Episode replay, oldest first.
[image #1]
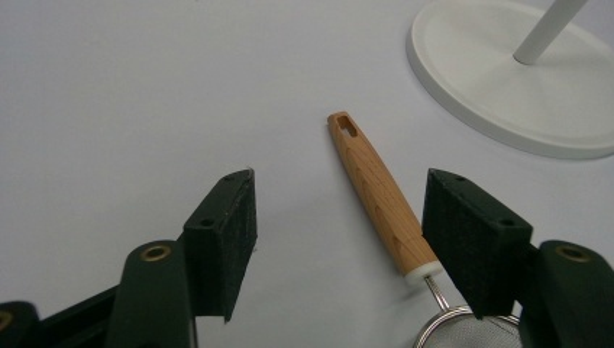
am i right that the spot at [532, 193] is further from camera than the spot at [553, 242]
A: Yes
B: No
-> A
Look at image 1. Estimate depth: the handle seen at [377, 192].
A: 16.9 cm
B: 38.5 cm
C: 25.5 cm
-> A
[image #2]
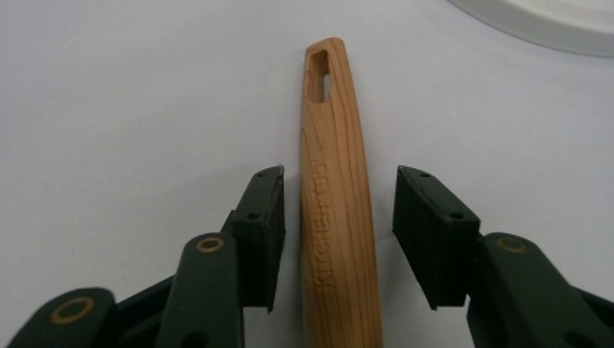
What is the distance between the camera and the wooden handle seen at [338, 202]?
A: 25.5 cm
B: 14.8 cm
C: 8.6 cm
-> C
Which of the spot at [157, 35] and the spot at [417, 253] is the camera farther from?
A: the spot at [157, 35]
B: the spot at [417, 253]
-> A
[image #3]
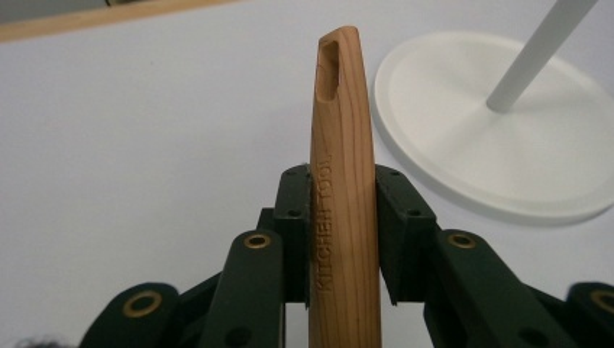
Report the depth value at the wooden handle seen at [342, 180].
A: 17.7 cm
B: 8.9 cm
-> B
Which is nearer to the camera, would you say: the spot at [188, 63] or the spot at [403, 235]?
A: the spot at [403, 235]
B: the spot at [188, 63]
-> A
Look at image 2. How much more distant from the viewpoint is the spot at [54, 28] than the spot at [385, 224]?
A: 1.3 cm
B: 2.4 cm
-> B
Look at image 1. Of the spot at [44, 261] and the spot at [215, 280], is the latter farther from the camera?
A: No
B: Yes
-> A
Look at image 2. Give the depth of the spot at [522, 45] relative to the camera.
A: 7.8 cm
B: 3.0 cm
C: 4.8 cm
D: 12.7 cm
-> D
